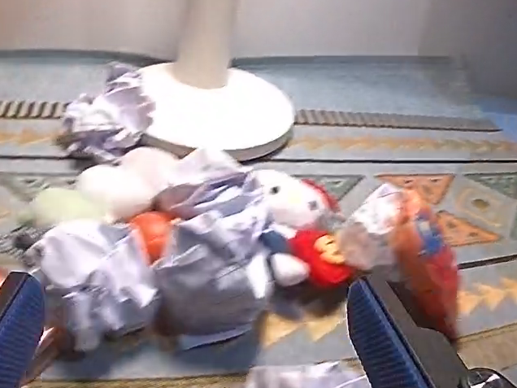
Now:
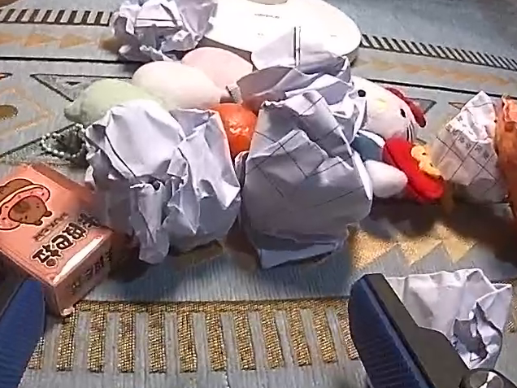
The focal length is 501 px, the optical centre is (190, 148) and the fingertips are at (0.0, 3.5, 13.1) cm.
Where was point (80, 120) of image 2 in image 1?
[31, 225]
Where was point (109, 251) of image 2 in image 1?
[55, 340]
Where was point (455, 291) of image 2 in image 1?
[316, 381]
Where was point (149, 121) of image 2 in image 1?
[78, 242]
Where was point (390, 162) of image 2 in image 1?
[295, 254]
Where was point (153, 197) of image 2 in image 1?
[82, 303]
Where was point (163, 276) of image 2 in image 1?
[100, 358]
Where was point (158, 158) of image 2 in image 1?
[85, 272]
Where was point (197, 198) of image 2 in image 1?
[118, 303]
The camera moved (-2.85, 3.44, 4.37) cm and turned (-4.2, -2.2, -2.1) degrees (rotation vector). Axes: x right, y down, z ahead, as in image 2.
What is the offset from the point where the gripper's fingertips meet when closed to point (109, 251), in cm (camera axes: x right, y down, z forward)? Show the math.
In image 1: (55, 340)
Lens distortion: too large to triangulate
Depth by eye ≈ 18.3 cm
Right of the camera = (x - centre x) * depth / focal length = (109 - 190) * 18.3 / 501 = -3.0 cm
Down from the camera = (y - centre y) * depth / focal length = (251 - 148) * 18.3 / 501 = 3.8 cm
From the fingertips = (right, down, depth) - fingertips = (-3.0, 3.8, 18.3) - (0.0, 3.5, 13.1) = (-3.0, 0.3, 5.2) cm
Between the fingers? no
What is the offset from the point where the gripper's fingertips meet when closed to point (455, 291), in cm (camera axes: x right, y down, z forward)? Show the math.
In image 1: (316, 381)
Lens distortion: too large to triangulate
Depth by eye ≈ 13.2 cm
Right of the camera ≈ 8.0 cm
Down from the camera ≈ 4.3 cm
From the fingertips = (right, down, depth) - fingertips = (8.0, 4.3, 13.2) - (0.0, 3.5, 13.1) = (8.0, 0.8, 0.1) cm
Between the fingers? no
